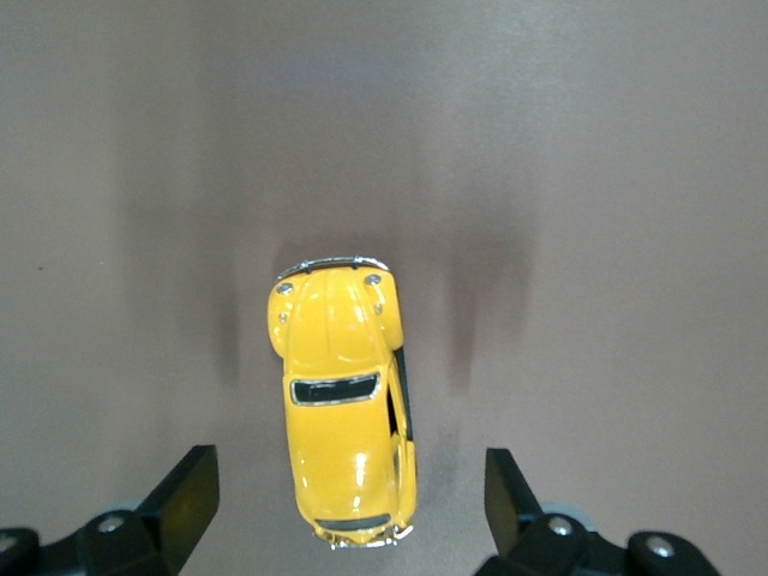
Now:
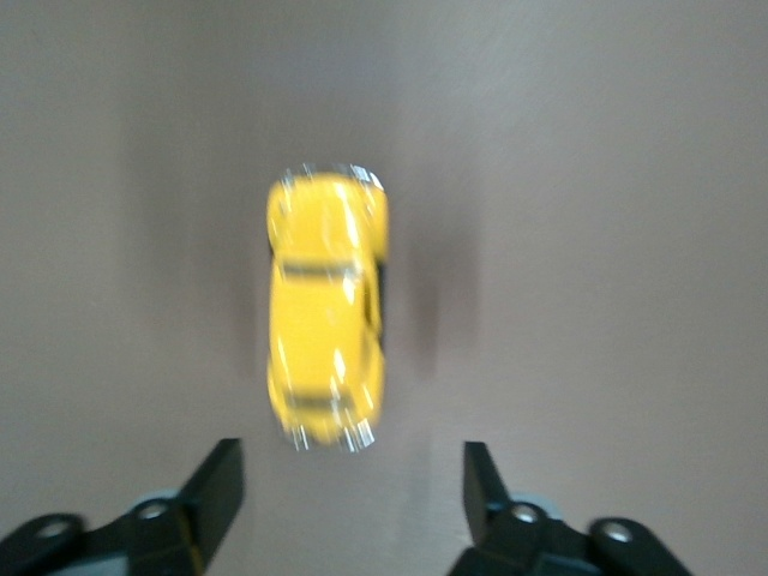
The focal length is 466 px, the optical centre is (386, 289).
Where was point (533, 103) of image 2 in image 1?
[571, 367]
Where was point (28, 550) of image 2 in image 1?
on the gripper
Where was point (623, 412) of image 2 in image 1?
out of view
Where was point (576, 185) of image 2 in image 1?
[608, 451]
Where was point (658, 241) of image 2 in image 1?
[689, 510]
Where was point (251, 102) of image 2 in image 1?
[267, 349]
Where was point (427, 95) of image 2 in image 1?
[457, 353]
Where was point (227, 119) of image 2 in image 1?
[240, 364]
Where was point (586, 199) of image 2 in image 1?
[617, 465]
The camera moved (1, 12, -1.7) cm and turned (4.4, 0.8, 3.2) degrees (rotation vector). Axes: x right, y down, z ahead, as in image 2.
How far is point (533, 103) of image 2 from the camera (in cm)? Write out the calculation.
Same point in image 1: (571, 367)
Lens distortion: small
Without the rotation = (571, 367) rotated by (-4.4, -0.8, -3.2) degrees = (571, 393)
Disparity in y = 393 − 103 = 290 px
Pixels from centre = 393 − 289 = 104 px
Depth = (focal length × move down − pixels from centre × move ahead) ÷ disparity = (466 × 12 − 104 × (-1.7)) ÷ 290 = (5592 − (-176.8)) ÷ 290 = 5768.8 ÷ 290 = 19.9 cm
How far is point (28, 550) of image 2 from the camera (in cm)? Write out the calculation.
Same point in image 1: it moves with the camera, so can't triangulate
Estimated depth ≈ 9.6 cm
